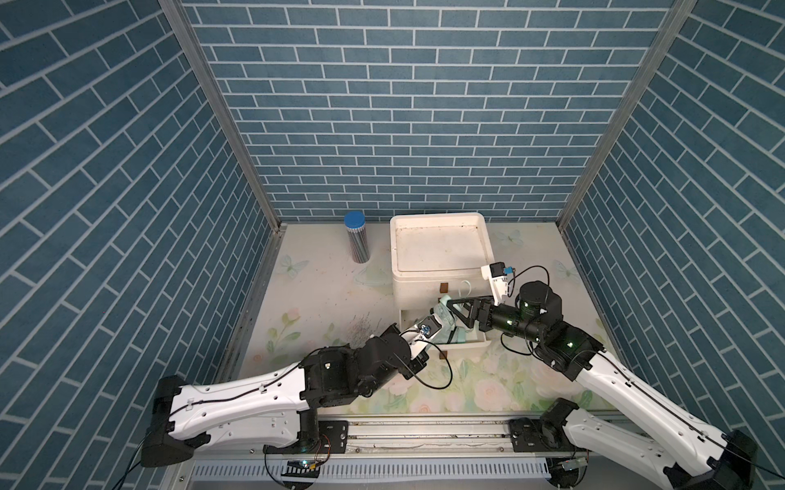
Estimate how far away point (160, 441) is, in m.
0.39
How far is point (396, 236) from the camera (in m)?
0.86
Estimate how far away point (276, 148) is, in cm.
101.1
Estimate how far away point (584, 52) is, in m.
0.80
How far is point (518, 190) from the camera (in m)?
1.15
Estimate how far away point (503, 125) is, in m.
0.95
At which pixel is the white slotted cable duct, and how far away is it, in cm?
(533, 467), 71.7 cm
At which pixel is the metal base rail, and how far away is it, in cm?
(369, 437), 76.7 cm
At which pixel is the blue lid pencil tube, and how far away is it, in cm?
(354, 221), 96.1 cm
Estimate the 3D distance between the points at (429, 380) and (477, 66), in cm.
88.0
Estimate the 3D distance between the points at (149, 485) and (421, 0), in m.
1.26
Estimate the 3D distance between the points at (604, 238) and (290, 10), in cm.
113.4
